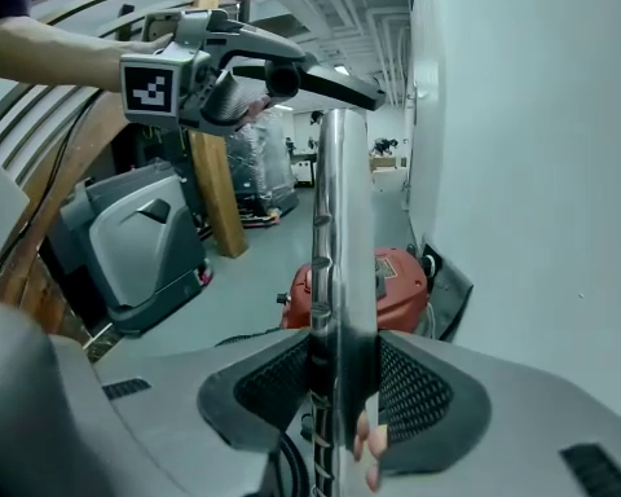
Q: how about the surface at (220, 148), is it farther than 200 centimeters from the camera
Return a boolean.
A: False
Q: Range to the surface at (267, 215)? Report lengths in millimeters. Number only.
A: 1909
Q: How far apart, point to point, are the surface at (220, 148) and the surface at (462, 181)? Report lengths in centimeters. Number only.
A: 130.5
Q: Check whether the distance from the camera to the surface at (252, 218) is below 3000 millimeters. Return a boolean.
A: True
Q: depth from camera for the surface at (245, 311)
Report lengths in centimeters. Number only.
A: 95.2
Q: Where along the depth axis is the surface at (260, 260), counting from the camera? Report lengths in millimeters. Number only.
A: 1363
